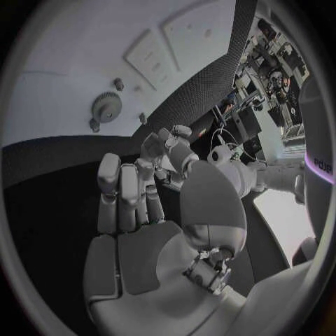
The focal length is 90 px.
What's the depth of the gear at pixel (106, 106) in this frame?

roughly 135 millimetres

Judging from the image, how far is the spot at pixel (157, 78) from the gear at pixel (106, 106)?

roughly 109 millimetres

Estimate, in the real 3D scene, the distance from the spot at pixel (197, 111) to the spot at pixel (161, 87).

roughly 352 millimetres

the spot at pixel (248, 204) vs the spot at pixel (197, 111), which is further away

the spot at pixel (248, 204)

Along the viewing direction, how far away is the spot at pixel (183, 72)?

roughly 182 millimetres

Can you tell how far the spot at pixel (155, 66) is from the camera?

roughly 133 millimetres

